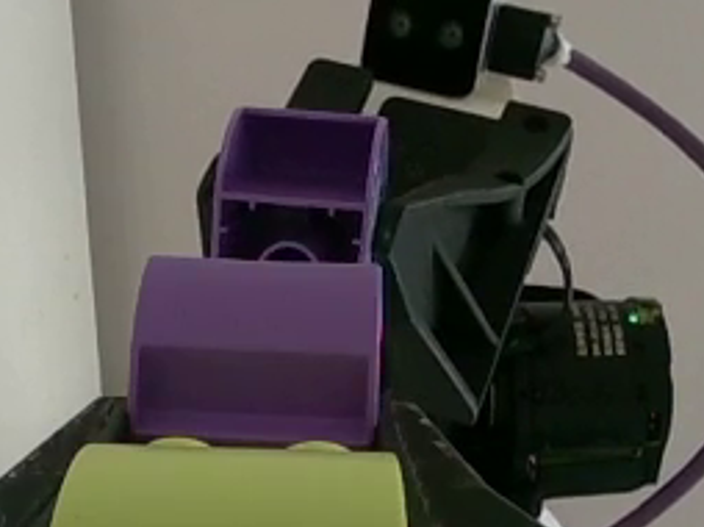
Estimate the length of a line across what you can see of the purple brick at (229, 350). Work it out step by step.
True size ≈ 3.2 cm
Endpoints: (134, 347), (378, 356)
Size in the image = sqrt((378 - 134)^2 + (356 - 347)^2) = 244 px
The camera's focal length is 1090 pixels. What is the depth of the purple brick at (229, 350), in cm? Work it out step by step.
Depth = focal length * true size / size in the image = 1090 * 3.2 / 244 = 14.3 cm
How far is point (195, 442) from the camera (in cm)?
13.4
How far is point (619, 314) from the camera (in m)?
0.376
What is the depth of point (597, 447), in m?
0.382
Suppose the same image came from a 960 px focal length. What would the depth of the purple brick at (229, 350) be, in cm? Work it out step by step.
Depth = focal length * true size / size in the image = 960 * 3.2 / 244 = 12.6 cm
